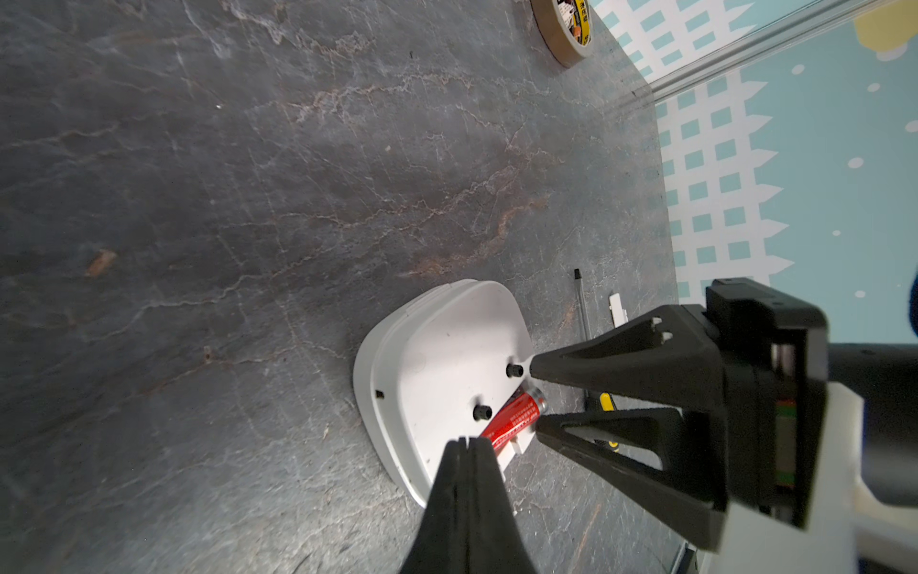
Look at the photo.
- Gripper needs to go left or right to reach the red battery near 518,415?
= right
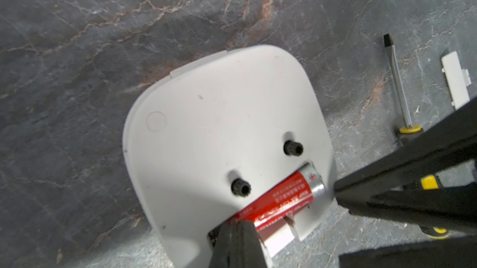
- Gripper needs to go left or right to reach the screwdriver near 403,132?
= right
